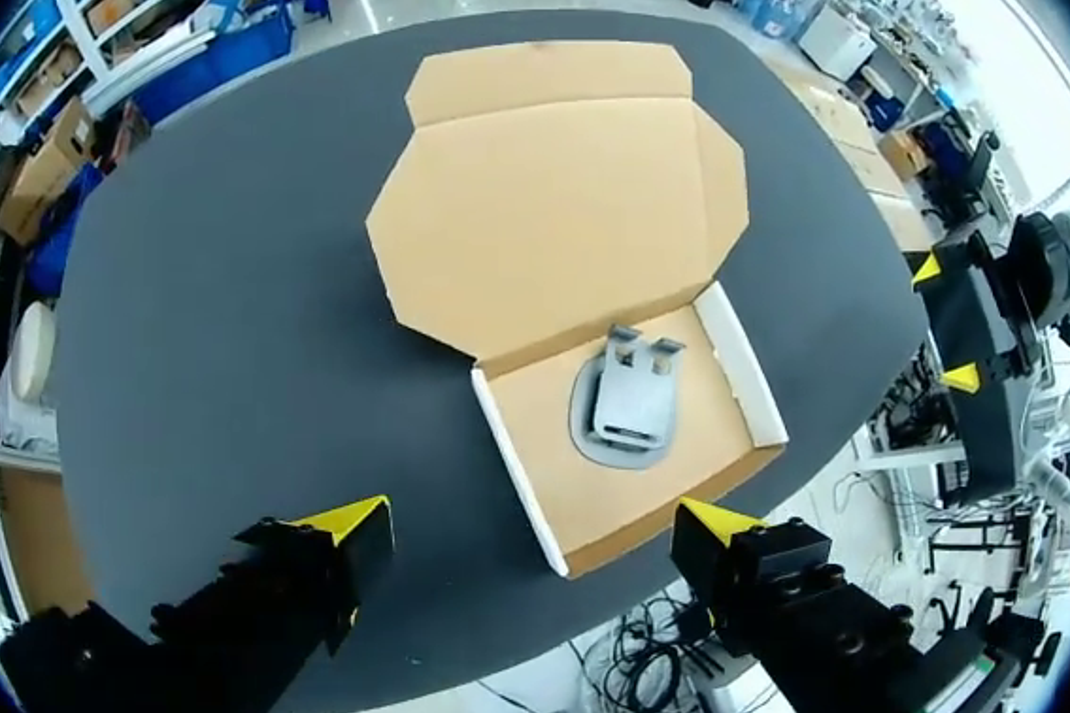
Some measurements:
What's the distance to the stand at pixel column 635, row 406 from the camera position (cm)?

Roughly 26.2 cm from the viewpoint.

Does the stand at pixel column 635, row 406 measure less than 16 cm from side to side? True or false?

true

